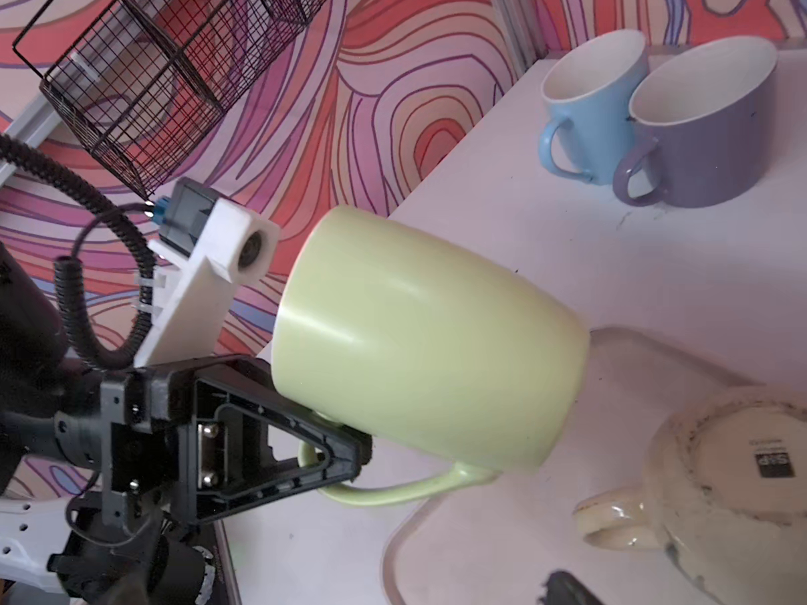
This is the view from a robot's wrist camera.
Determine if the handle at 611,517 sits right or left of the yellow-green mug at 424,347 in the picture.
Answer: right
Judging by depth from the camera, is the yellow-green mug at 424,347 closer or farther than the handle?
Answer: closer
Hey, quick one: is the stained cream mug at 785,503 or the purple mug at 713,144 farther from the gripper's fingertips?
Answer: purple mug
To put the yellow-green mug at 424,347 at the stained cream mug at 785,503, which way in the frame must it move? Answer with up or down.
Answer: down
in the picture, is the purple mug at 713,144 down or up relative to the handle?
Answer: up
